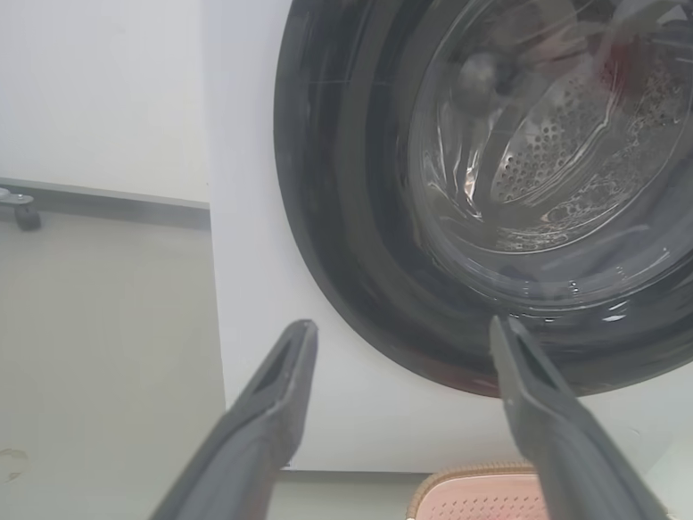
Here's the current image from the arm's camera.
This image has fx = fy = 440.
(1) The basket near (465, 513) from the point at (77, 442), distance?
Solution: 547 millimeters.
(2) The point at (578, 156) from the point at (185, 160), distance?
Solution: 957 millimeters.
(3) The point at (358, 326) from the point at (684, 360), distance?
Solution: 335 millimeters.
